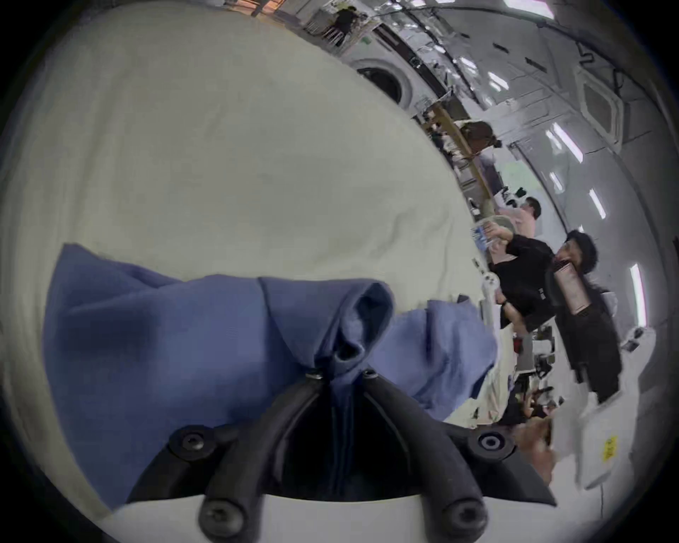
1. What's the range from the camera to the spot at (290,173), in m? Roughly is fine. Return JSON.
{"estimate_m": 0.14}
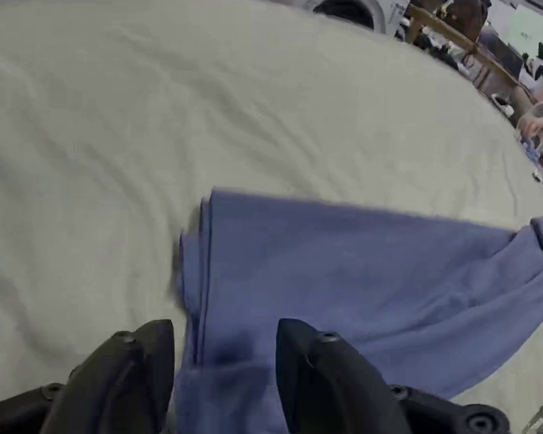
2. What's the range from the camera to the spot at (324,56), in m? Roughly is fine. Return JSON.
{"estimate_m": 0.44}
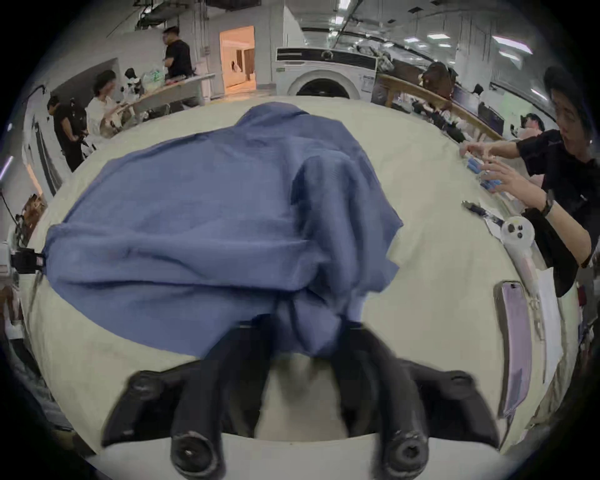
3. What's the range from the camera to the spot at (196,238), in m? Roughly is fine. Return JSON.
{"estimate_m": 0.13}
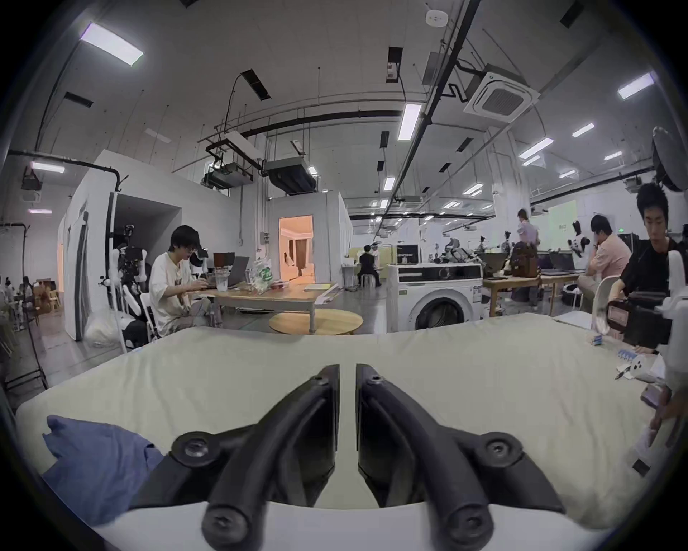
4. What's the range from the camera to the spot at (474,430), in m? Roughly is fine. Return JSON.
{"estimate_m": 0.26}
